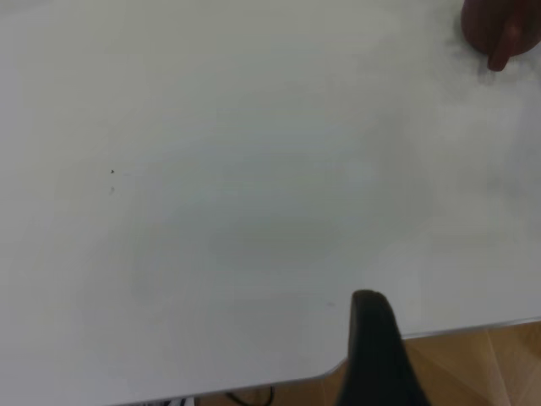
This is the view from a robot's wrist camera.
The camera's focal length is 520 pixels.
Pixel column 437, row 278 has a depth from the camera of 49.0 centimeters.
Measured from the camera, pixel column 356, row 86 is 58.8 centimeters away.
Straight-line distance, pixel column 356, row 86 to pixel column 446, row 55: 11.2 centimeters.
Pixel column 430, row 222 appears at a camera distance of 51.4 centimeters.
